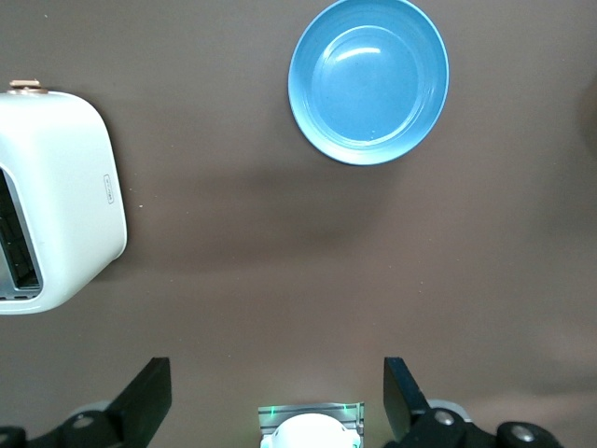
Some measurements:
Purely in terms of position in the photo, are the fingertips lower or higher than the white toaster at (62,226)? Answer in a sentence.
The fingertips are lower in the photo.
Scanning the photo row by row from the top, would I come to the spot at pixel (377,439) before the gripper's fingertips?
No.
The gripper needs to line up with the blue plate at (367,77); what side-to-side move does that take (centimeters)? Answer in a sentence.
The lateral move that lines the hand up with the blue plate at (367,77) is 9.4 cm to the right.
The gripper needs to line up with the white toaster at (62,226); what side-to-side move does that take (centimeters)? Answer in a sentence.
The lateral move that lines the hand up with the white toaster at (62,226) is 23.6 cm to the left.
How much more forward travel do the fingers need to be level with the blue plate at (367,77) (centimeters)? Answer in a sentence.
Counting only the direction the gripper points, the blue plate at (367,77) is ahead of the jaw tips by 31.5 cm.
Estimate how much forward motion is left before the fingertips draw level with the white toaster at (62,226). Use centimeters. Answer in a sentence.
Projected onto the approach axis, the distance from the fingertips to the white toaster at (62,226) comes to 20.9 cm.
